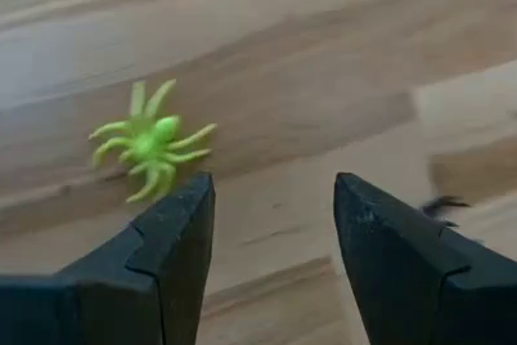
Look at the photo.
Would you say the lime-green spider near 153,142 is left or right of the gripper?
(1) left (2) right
1
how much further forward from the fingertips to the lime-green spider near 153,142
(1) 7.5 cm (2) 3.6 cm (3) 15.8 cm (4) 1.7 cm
4
